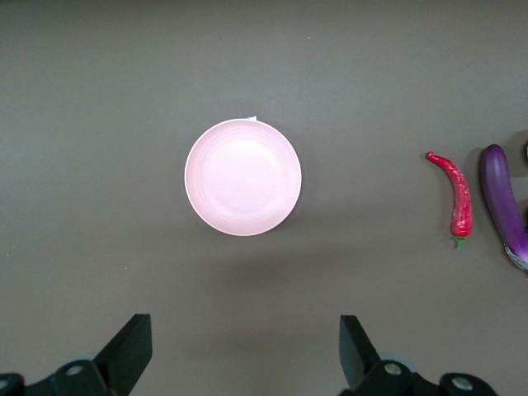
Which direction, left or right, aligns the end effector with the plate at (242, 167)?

left

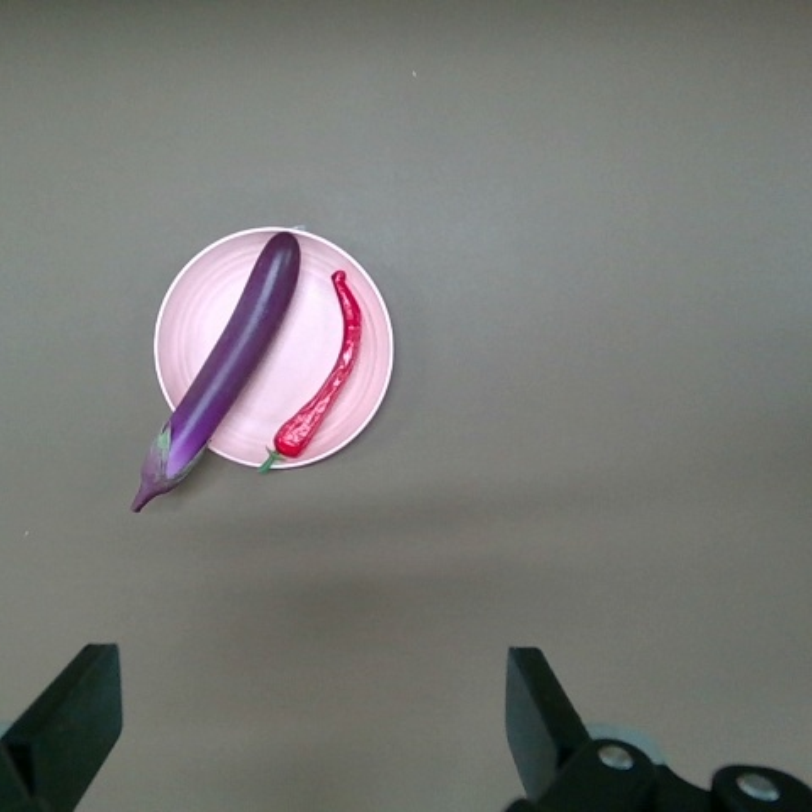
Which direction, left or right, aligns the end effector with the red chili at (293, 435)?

left

